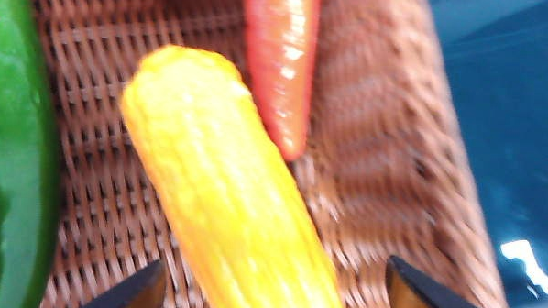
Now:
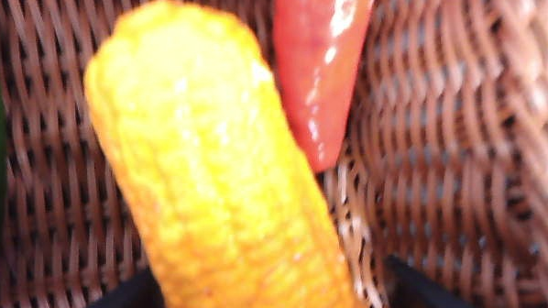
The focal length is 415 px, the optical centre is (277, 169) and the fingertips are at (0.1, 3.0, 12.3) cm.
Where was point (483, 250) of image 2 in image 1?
[407, 206]
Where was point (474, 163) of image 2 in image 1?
[394, 144]
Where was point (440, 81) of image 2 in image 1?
[366, 87]
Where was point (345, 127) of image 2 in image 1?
[308, 128]
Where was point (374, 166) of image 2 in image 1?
[332, 156]
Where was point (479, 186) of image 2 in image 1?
[399, 159]
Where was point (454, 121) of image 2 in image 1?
[377, 115]
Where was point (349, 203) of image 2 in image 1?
[317, 185]
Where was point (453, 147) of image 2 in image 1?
[379, 133]
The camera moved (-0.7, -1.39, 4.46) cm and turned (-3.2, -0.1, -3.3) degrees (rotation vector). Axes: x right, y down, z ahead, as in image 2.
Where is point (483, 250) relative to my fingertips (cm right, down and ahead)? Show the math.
In image 1: (407, 206)
Lens distortion: small
Without the rotation = (407, 206) rotated by (3.2, 0.1, 3.3) degrees = (406, 190)
Parallax in x = 406 - 483 = -77 px
Pixels from centre = 406 - 277 = 129 px
Depth = (focal length × move right - pixels from centre × move ahead) / parallax = (415 × (-0.7) - 129 × 4.46) / (-77) = (-290.5 - 575.34) / (-77) = -865.84 / (-77) = 11.2 cm
Right of the camera = (x - centre x) × depth / focal length = (483 - 277) × 11.2 / 415 = 5.6 cm
Down from the camera = (y - centre y) × depth / focal length = (250 - 169) × 11.2 / 415 = 2.2 cm
From the fingertips = (right, down, depth) - fingertips = (5.6, 2.2, 11.2) - (0.1, 3.0, 12.3) = (5.5, -0.8, -1.1) cm
Is that point where the fingertips would close? no
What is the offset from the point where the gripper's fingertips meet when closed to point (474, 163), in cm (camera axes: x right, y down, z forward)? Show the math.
In image 1: (394, 144)
Lens distortion: small
Without the rotation = (394, 144) rotated by (3.2, 0.1, 3.3) degrees = (397, 127)
Parallax in x = 397 - 474 = -77 px
Pixels from centre = 397 - 277 = 120 px
Depth = (focal length × move right - pixels from centre × move ahead) / parallax = (415 × (-0.7) - 120 × 4.46) / (-77) = (-290.5 - 535.2) / (-77) = -825.7 / (-77) = 10.7 cm
Right of the camera = (x - centre x) × depth / focal length = (474 - 277) × 10.7 / 415 = 5.1 cm
Down from the camera = (y - centre y) × depth / focal length = (163 - 169) × 10.7 / 415 = -0.2 cm
From the fingertips = (right, down, depth) - fingertips = (5.1, -0.2, 10.7) - (0.1, 3.0, 12.3) = (5.0, -3.2, -1.6) cm
Is that point where the fingertips would close? no
